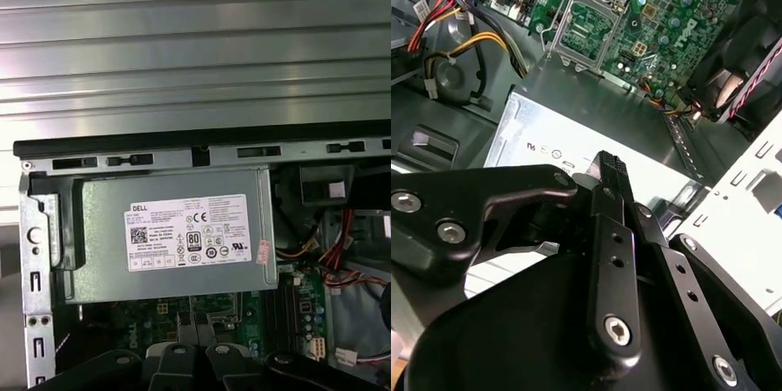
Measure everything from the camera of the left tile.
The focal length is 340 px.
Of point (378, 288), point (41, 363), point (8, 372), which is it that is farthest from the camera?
point (378, 288)

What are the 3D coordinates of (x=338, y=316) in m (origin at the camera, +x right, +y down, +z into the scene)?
(0.156, 0.132, 0.382)

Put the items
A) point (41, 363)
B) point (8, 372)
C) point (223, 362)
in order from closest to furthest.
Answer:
1. point (223, 362)
2. point (41, 363)
3. point (8, 372)

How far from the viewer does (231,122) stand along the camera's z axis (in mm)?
385

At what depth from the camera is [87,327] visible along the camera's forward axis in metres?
0.281

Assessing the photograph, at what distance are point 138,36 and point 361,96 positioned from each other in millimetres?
262

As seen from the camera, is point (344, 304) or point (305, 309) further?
point (344, 304)

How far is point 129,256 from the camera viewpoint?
0.213 metres

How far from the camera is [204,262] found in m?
0.217

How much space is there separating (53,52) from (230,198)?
28.6cm

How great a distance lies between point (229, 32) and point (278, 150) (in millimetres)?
235

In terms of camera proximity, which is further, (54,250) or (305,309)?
(305,309)

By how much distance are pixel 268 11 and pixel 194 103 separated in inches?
5.46

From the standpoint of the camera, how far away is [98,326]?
0.285 meters

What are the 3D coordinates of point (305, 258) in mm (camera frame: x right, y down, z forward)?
(110, 63, 350)

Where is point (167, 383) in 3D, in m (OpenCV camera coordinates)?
(-0.007, 0.049, 0.088)

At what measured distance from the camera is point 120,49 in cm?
37.8

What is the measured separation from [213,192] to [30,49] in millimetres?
294

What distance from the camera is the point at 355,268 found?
1.068ft

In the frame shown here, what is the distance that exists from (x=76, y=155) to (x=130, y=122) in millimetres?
182

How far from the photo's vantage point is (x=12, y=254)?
33.7cm

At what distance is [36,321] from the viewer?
19.2 cm

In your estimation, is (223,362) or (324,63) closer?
(223,362)
